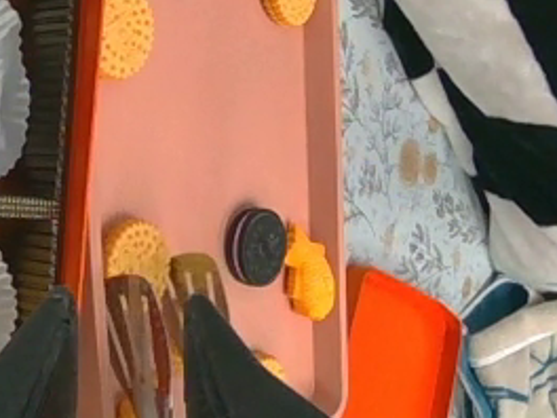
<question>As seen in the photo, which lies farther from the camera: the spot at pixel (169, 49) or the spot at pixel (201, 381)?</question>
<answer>the spot at pixel (169, 49)</answer>
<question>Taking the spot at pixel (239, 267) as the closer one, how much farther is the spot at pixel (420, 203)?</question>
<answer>roughly 25.5cm</answer>
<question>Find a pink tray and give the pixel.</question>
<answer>(209, 125)</answer>
